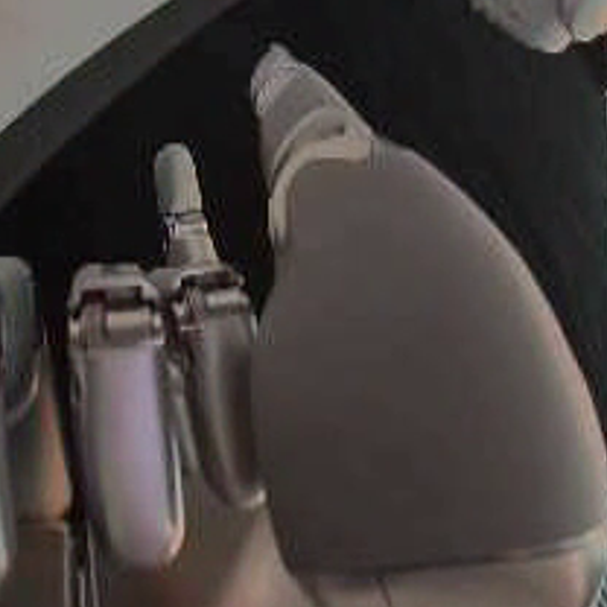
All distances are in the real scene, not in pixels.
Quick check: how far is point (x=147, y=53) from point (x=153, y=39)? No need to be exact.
Approximately 0.02 metres
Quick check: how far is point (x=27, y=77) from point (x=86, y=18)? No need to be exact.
Approximately 0.05 metres
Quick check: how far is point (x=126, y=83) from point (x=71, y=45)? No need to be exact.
Approximately 0.15 metres
